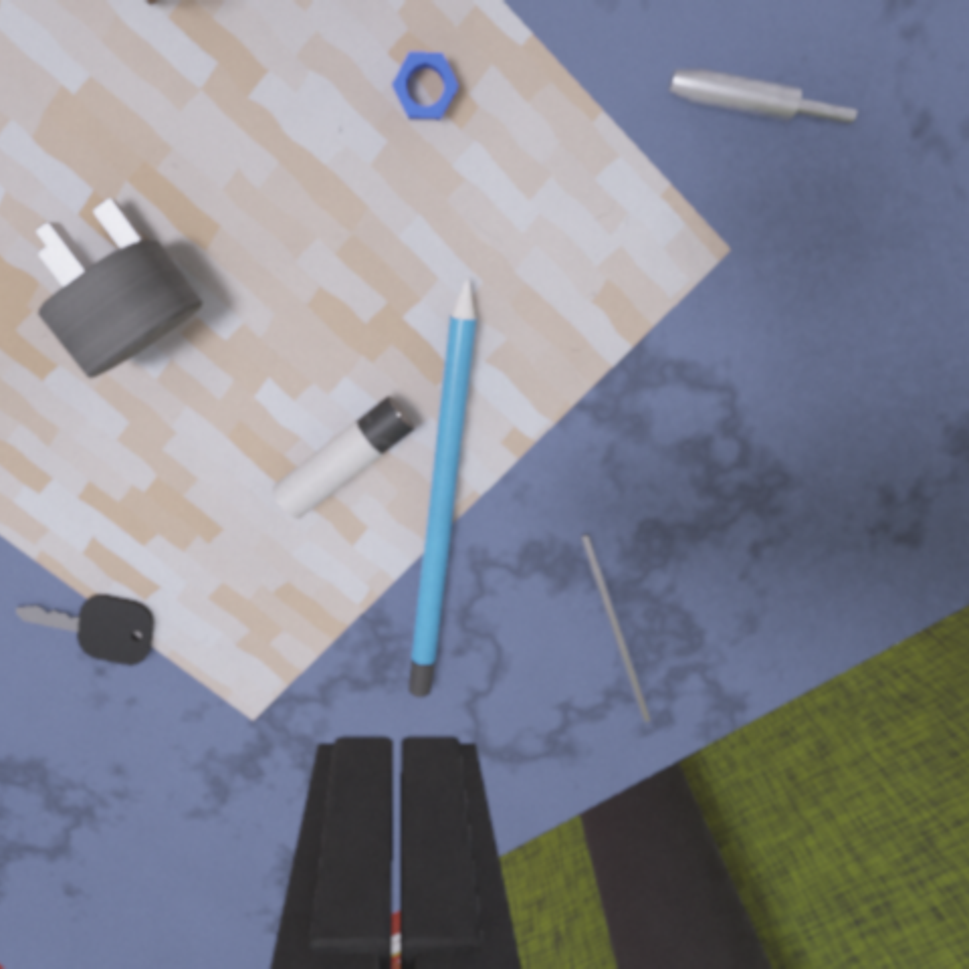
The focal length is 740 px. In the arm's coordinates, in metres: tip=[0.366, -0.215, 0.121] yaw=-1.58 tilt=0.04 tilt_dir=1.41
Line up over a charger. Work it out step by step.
Charger: pixel (112, 293)
Going straight down, the gripper lands at: (418, 459)
Gap right in the picture ≈ -0.084 m
Gap up in the picture ≈ 0.056 m
Picture right, in the arm's axes = (cos(yaw), sin(yaw)) = (cos(-1.58), sin(-1.58)) = (-0.009, -1.000)
Picture up, in the arm's axes = (-sin(yaw), cos(yaw)) = (1.000, -0.009)
Move = gap right · picture right + gap up · picture up = -0.084 · (-0.009, -1.000) + 0.056 · (1.000, -0.009) = (0.057, 0.083) m
Goal = tip + move = (0.366, -0.215) + (0.057, 0.083) = (0.423, -0.132) m
Length of the move = √(0.057² + 0.083²) = 0.101 m
Already lined up (within 0.02 m)? 0.101 ≥ 0.02, so no
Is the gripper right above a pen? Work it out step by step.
Pen: pixel (443, 491)
Going straight down, the gripper lands at: (418, 459)
Gap right in the picture ≈ 0.009 m
Gap up in the picture ≈ -0.008 m
Picture right, in the arm's axes = (cos(yaw), sin(yaw)) = (cos(-1.58), sin(-1.58)) = (-0.009, -1.000)
Picture up, in the arm's axes = (-sin(yaw), cos(yaw)) = (1.000, -0.009)
Move = gap right · picture right + gap up · picture up = 0.009 · (-0.009, -1.000) + (-0.008) · (1.000, -0.009) = (-0.008, -0.009) m
Goal = tip + move = (0.366, -0.215) + (-0.008, -0.009) = (0.358, -0.224) m
Length of the move = √((-0.008)² + (-0.009)²) = 0.012 m
Lined up (within 0.02 m)? 0.012 < 0.02, so yes
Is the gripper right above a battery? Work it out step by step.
Battery: pixel (344, 457)
Going straight down, the gripper lands at: (418, 459)
Gap right in the picture ≈ -0.023 m
Gap up in the picture ≈ 0.005 m
Picture right, in the arm's axes = (cos(yaw), sin(yaw)) = (cos(-1.58), sin(-1.58)) = (-0.009, -1.000)
Picture up, in the arm's axes = (-sin(yaw), cos(yaw)) = (1.000, -0.009)
Move = gap right · picture right + gap up · picture up = -0.023 · (-0.009, -1.000) + 0.005 · (1.000, -0.009) = (0.005, 0.023) m
Goal = tip + move = (0.366, -0.215) + (0.005, 0.023) = (0.371, -0.192) m
Length of the move = √(0.005² + 0.023²) = 0.024 m
Lined up (within 0.02 m)? 0.024 ≥ 0.02, so no
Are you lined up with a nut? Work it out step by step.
Nut: pixel (435, 65)
Going straight down, the gripper lands at: (418, 459)
Gap right in the picture ≈ 0.003 m
Gap up in the picture ≈ 0.116 m
Picture right, in the arm's axes = (cos(yaw), sin(yaw)) = (cos(-1.58), sin(-1.58)) = (-0.009, -1.000)
Picture up, in the arm's axes = (-sin(yaw), cos(yaw)) = (1.000, -0.009)
Move = gap right · picture right + gap up · picture up = 0.003 · (-0.009, -1.000) + 0.116 · (1.000, -0.009) = (0.116, -0.004) m
Goal = tip + move = (0.366, -0.215) + (0.116, -0.004) = (0.482, -0.219) m
Length of the move = √(0.116² + (-0.004)²) = 0.116 m
Lined up (within 0.02 m)? 0.116 ≥ 0.02, so no
